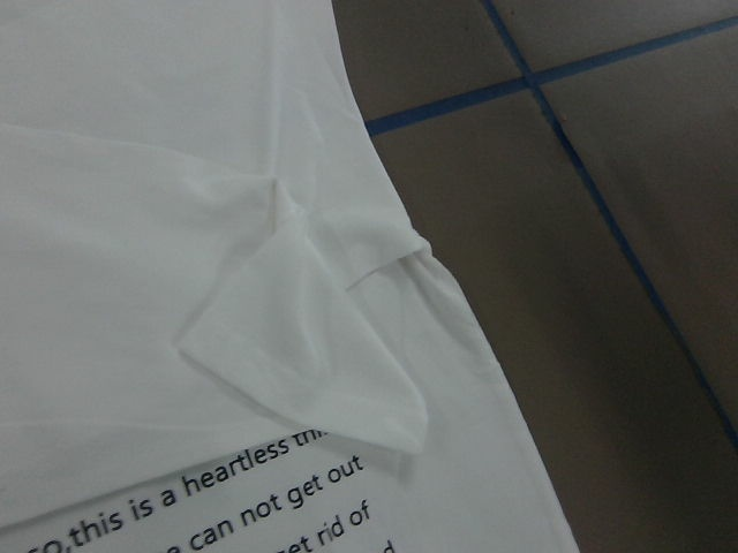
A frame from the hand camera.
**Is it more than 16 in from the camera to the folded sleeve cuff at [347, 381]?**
No

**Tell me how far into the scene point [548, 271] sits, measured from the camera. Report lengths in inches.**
Approximately 14.1 in.

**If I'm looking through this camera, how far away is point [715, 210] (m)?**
The depth is 0.456 m.

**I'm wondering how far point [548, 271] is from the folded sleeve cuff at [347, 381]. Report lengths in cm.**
My estimate is 16.6 cm.

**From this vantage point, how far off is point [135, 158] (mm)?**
About 263 mm from the camera.

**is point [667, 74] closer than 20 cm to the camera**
No

